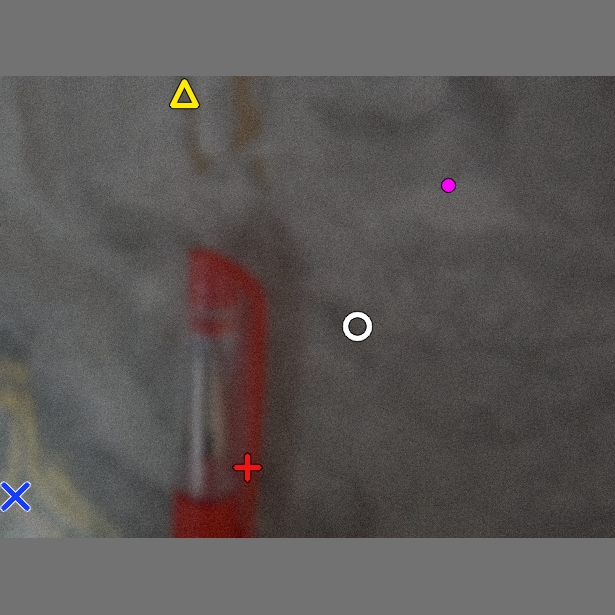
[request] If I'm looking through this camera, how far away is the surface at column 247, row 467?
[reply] 90 mm
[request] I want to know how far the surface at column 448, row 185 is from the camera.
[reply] 96 mm
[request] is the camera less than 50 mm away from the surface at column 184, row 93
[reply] nope
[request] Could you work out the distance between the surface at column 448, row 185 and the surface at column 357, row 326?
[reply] 26 mm
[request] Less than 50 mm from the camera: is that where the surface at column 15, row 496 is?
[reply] nope
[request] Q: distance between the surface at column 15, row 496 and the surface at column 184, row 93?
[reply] 75 mm
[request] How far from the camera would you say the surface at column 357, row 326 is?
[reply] 96 mm
